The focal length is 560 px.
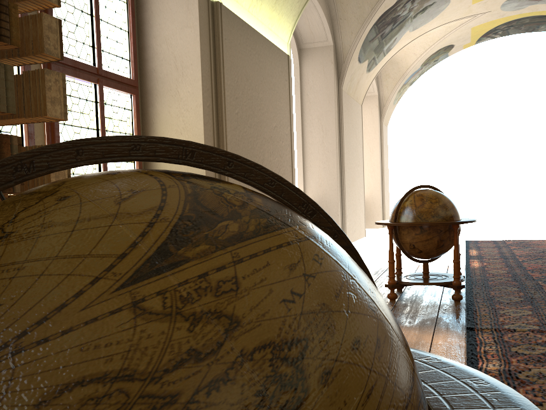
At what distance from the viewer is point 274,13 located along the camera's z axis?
963cm

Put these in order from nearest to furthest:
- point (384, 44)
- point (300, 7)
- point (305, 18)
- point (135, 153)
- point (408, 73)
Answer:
point (135, 153), point (300, 7), point (305, 18), point (384, 44), point (408, 73)

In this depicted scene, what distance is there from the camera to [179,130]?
7.41 metres

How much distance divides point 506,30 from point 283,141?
15.4m

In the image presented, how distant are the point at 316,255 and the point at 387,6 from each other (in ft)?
48.8

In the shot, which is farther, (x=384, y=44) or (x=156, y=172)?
(x=384, y=44)

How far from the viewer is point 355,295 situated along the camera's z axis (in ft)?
2.45

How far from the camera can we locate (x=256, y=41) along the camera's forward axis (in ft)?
29.4

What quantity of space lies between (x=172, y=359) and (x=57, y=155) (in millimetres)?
437

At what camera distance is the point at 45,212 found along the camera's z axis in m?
0.70

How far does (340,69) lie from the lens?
15004 mm

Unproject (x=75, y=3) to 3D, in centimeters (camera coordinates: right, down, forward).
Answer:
(-218, -222, 639)

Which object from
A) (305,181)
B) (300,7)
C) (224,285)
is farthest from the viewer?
(305,181)

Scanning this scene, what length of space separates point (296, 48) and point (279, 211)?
47.7 ft

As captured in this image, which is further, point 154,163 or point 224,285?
point 154,163

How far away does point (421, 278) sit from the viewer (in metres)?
7.17

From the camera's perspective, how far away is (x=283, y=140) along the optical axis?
10.2 m

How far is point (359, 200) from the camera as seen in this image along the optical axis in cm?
1717

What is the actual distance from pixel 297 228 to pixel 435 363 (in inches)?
21.4

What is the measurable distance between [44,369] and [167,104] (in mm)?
7160

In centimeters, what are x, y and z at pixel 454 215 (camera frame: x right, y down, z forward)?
(224, 13, 691)

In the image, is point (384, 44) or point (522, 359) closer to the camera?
point (522, 359)

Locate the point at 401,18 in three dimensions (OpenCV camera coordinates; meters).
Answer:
(3.60, -5.21, 15.91)
